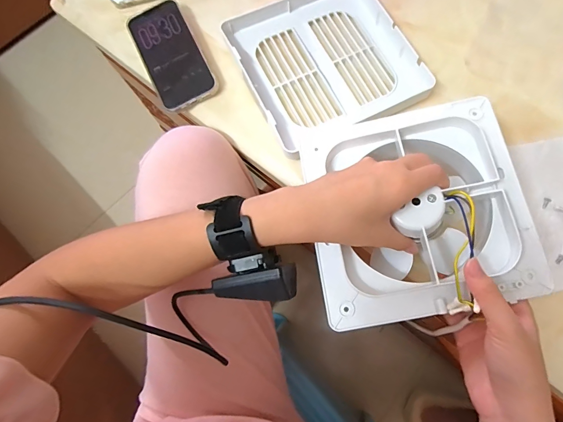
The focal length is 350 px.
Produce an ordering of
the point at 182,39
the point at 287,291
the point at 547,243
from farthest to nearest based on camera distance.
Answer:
the point at 182,39
the point at 547,243
the point at 287,291

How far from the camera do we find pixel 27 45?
1080 millimetres

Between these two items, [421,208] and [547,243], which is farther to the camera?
[547,243]

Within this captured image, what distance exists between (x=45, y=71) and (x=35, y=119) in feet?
0.482

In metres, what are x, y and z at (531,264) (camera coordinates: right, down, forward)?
(0.216, 0.046, 0.277)

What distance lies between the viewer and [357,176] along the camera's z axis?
0.279 metres

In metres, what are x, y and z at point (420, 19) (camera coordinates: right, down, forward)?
(0.189, -0.259, 0.452)

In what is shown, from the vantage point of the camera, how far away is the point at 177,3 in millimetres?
471

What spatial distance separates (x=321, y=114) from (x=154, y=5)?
27.9 centimetres

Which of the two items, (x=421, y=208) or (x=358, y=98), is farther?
(x=358, y=98)

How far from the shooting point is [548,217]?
0.366 m

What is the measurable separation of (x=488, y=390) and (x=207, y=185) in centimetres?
34.5

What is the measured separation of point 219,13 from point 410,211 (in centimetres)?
38.0

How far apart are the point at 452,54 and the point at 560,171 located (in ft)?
0.656

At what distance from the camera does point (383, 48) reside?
0.438m

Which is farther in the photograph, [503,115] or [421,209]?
[503,115]

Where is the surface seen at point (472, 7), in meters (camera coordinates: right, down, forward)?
(0.264, -0.280, 0.451)

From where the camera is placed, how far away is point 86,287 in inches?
11.25

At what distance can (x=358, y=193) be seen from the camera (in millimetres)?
270

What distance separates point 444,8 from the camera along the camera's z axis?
455mm

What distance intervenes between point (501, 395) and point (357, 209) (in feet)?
0.574

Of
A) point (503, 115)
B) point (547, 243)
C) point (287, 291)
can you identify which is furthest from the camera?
point (503, 115)

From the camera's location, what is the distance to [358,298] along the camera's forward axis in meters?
0.303
